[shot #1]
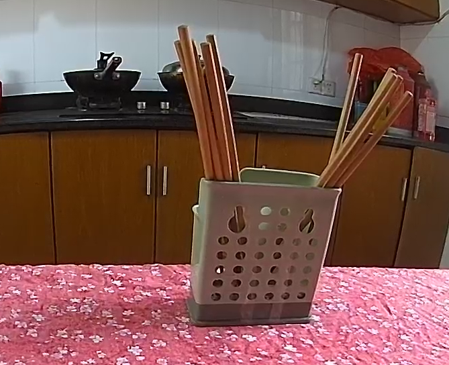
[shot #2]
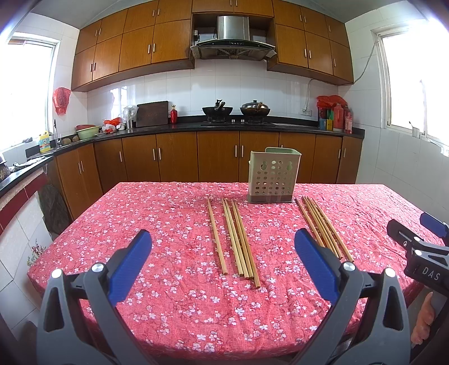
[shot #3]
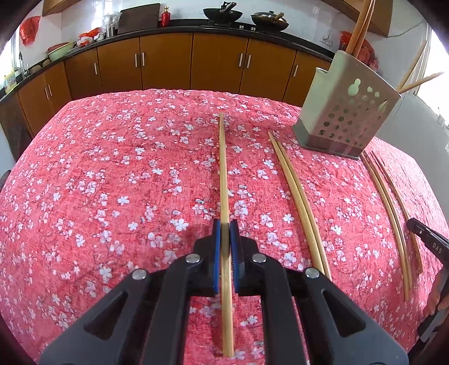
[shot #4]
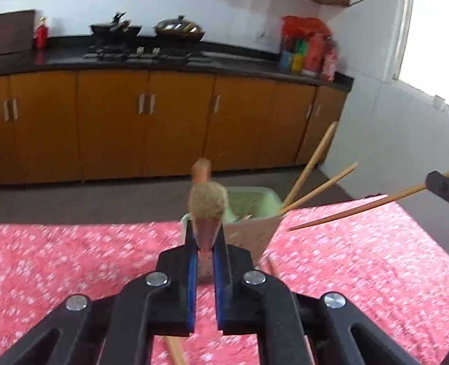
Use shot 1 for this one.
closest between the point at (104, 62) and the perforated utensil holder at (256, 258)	perforated utensil holder at (256, 258)
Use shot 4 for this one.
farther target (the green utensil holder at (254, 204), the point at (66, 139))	point at (66, 139)
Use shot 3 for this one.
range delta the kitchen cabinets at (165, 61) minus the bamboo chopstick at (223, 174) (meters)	0.8
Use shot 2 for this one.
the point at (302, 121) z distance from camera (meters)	2.0
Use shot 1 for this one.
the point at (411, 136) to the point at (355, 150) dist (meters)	1.8
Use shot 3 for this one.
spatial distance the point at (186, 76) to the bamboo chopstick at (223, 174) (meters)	1.2
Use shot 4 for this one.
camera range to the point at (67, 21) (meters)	1.2
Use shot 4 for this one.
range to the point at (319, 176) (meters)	2.2
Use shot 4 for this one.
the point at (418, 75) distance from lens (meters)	1.4
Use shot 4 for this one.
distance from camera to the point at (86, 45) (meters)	1.4
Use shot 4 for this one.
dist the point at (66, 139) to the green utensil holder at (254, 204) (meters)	1.3
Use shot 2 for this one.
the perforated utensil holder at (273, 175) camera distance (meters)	0.4
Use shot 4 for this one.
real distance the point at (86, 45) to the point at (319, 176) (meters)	2.1
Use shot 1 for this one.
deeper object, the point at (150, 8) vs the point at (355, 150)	point at (150, 8)
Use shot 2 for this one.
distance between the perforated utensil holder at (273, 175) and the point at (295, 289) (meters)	0.3
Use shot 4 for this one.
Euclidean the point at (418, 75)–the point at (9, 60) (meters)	2.7
